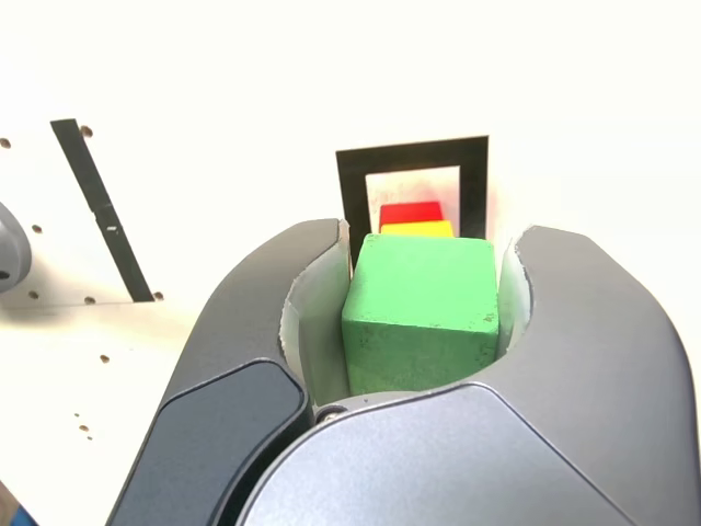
the point at [404, 136]/the point at [113, 199] farther from lens: The point at [113, 199].
the point at [431, 137]/the point at [242, 379] farther from lens: The point at [431, 137].
the point at [573, 86]/the point at [65, 179] farther from lens: The point at [65, 179].
the point at [693, 198] depth: 27.5cm.
direct distance the point at [242, 379]–the point at [693, 198]: 32.2cm.
true distance the point at [573, 86] to the point at [431, 137]: 8.6cm.
